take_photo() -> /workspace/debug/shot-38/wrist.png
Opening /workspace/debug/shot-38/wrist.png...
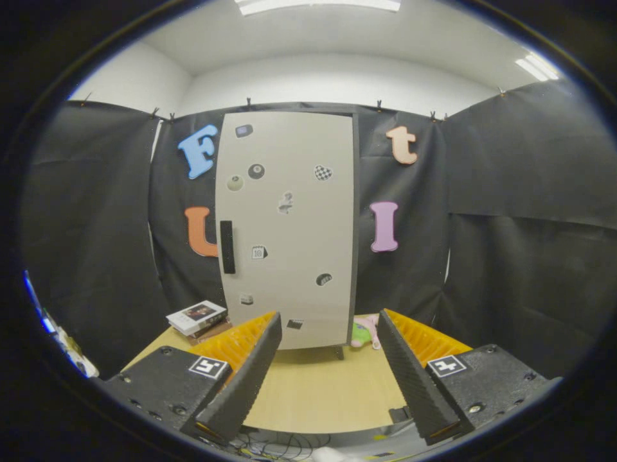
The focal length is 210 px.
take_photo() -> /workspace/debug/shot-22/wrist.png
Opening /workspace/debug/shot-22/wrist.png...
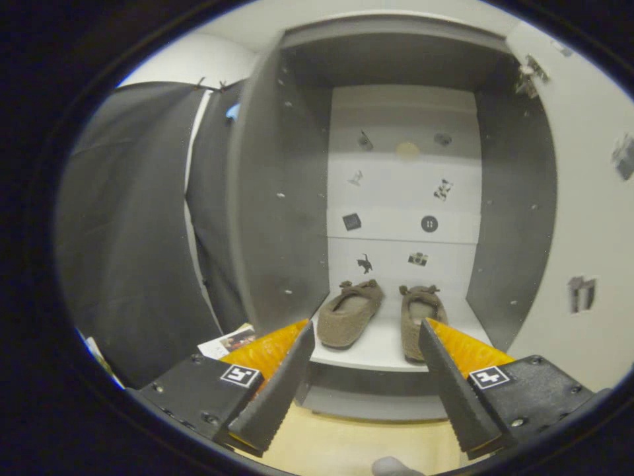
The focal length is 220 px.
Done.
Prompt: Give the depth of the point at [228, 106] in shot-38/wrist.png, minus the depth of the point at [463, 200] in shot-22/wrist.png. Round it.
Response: 27 inches

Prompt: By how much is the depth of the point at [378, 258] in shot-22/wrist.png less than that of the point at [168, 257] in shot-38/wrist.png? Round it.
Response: 23 inches

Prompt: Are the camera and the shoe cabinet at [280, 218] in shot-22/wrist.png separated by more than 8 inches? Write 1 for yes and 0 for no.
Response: 1

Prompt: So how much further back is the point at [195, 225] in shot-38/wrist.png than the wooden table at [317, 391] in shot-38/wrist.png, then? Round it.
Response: 25 inches

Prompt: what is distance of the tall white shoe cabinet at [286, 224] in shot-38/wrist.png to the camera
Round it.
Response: 22 inches

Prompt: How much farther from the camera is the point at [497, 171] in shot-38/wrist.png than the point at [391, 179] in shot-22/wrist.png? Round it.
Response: 10 inches

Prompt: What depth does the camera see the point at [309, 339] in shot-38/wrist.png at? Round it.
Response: 24 inches

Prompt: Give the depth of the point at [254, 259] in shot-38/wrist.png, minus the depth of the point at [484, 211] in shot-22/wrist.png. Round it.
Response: 8 inches

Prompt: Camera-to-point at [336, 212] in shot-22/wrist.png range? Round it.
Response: 20 inches

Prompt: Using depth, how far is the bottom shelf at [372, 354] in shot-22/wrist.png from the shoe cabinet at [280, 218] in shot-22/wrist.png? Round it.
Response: 11 inches

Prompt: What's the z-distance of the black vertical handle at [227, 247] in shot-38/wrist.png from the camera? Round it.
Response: 22 inches

